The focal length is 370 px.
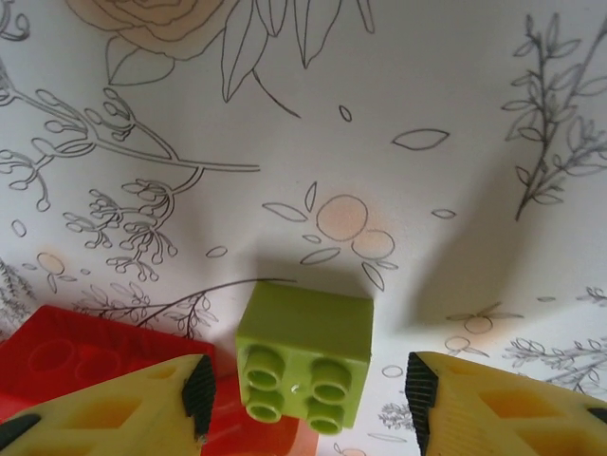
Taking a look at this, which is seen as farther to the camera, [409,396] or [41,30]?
[409,396]

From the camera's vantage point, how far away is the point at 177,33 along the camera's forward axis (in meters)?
0.067

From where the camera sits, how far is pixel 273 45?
0.065 m

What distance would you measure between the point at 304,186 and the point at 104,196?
0.172 feet

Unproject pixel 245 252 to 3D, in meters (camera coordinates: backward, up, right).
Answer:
(-0.095, -0.006, -0.016)

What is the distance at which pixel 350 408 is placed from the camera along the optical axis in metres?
0.095

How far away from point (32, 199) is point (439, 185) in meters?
0.104

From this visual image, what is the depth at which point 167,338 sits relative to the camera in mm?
124

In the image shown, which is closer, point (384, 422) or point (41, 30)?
point (41, 30)

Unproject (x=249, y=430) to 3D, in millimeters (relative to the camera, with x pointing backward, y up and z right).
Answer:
(-115, -63, -18)

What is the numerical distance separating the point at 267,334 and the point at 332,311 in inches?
0.69

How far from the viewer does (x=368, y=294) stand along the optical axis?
0.313 feet

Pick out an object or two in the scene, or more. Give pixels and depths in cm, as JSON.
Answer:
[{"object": "small green lego", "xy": [303, 356], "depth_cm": 8.7}, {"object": "red lego", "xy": [66, 356], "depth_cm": 11.9}]

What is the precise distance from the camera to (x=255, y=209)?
0.087m

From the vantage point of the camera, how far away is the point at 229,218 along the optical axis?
0.295 ft

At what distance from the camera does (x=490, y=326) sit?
0.308 ft

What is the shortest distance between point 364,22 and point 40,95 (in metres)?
0.071

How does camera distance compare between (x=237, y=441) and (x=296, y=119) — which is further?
(x=237, y=441)
